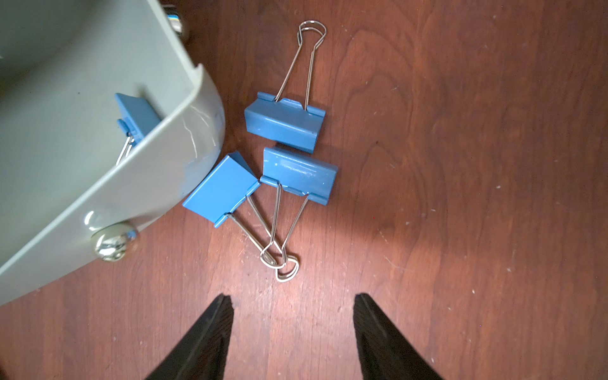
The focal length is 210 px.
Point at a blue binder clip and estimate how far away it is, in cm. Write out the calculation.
Position in the image: (277, 119)
Opposite edges: (275, 140), (317, 21)
Size in pixels = sqrt((317 - 275)^2 + (140 - 21)^2) = 126 px
Physical size: about 8.6 cm
Distance from the camera = focal length * physical size / size in pixels = 210 * 8.6 / 126 = 14.3 cm
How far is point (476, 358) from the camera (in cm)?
13.9
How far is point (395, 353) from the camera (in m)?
0.065
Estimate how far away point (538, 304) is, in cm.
13.1
